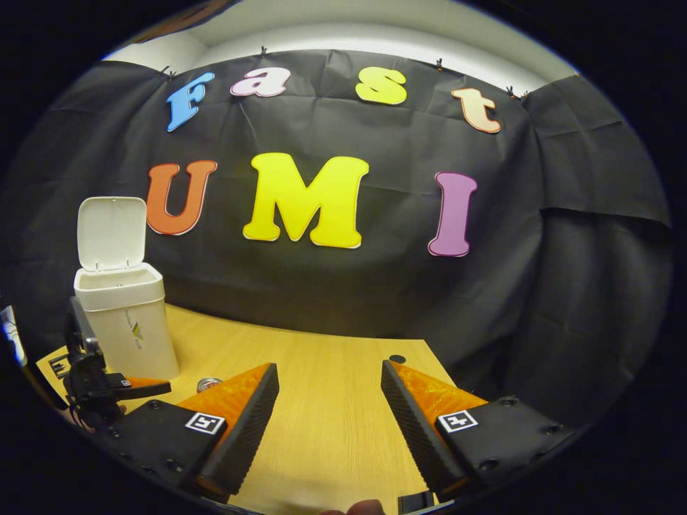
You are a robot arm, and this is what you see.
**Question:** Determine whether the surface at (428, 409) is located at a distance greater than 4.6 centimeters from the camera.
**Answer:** yes

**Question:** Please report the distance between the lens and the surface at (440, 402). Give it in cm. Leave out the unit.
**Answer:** 8.3

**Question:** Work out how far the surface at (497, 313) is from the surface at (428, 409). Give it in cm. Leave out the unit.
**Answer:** 87.3

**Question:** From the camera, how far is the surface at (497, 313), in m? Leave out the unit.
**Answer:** 0.722

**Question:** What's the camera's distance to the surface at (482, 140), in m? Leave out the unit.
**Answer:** 0.640

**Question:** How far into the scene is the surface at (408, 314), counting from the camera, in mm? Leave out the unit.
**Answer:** 731

